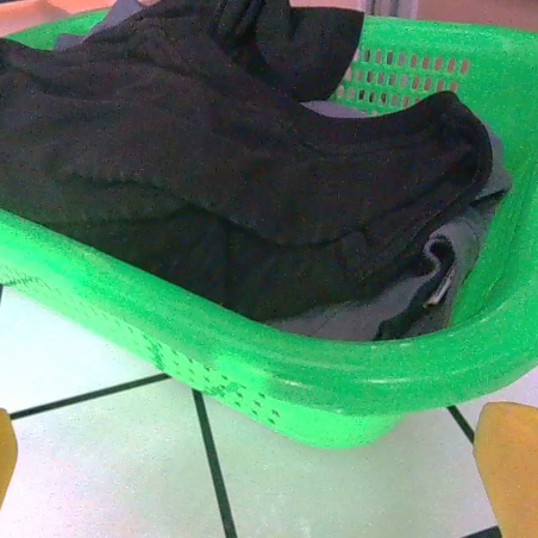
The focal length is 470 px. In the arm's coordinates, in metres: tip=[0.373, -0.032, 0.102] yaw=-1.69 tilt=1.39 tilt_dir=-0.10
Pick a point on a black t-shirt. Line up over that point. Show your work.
Black t-shirt: pixel (163, 145)
Where the gripper would land: below the image
Gap right in the image ≈ -0.038 m
Gap up in the image ≈ 0.164 m
Image right, in the arm's axes = (cos(yaw), sin(yaw)) = (cos(-1.69), sin(-1.69)) = (-0.119, -0.993)
Image up, in the arm's axes = (-sin(yaw), cos(yaw)) = (0.993, -0.119)
Move = gap right × image right + gap up × image up = -0.038 × (-0.119, -0.993) + 0.164 × (0.993, -0.119) = (0.167, 0.018) m
Target = tip + move = (0.373, -0.032) + (0.167, 0.018) = (0.540, -0.014) m
Length of the move = √(0.167² + 0.018²) = 0.168 m
Already lined up (within 0.02 m)? 0.168 ≥ 0.02, so no
